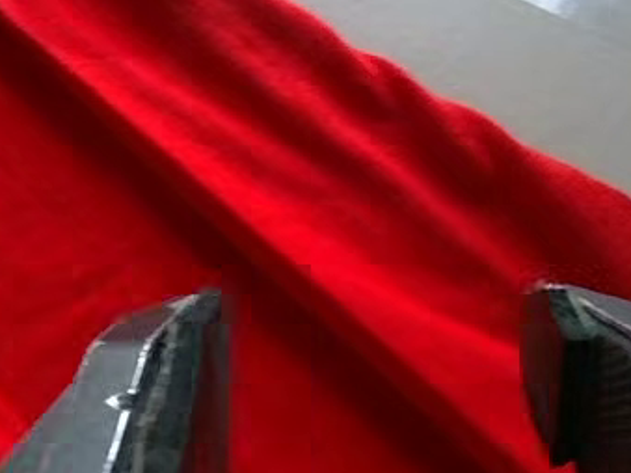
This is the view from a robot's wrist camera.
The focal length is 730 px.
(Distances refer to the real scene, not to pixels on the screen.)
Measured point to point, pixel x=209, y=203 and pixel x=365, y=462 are 63 millimeters apart.
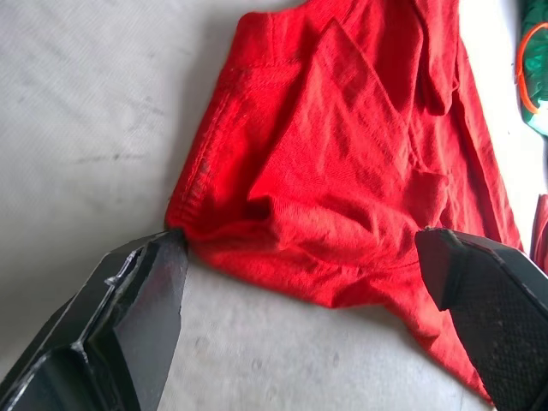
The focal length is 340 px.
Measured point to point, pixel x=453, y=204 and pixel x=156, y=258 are 217 millimeters apart.
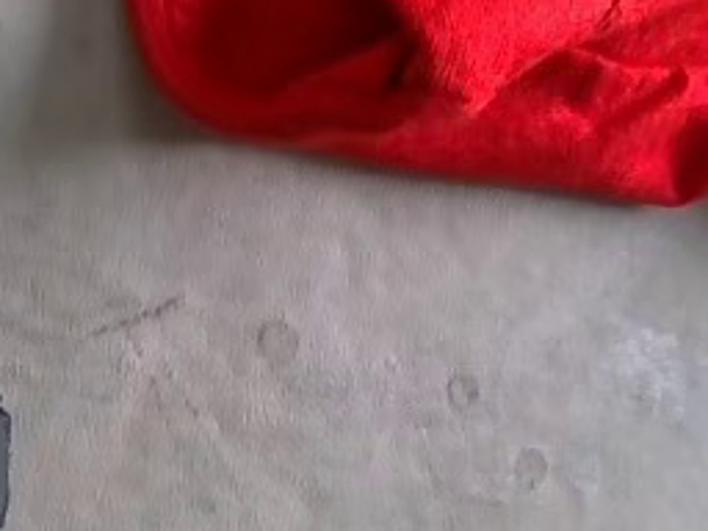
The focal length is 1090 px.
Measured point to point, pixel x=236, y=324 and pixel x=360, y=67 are 34 millimeters apart.
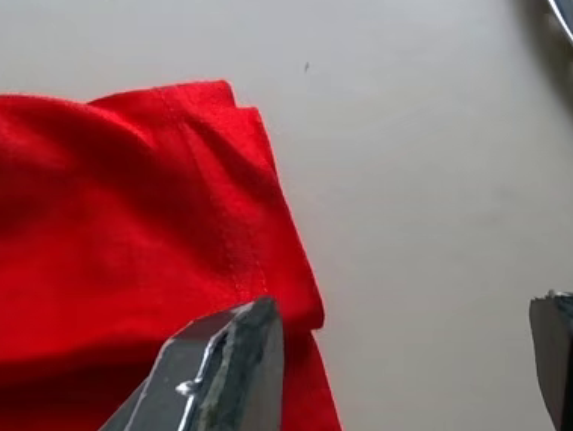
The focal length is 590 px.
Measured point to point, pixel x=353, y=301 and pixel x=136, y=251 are 46 millimeters apart.
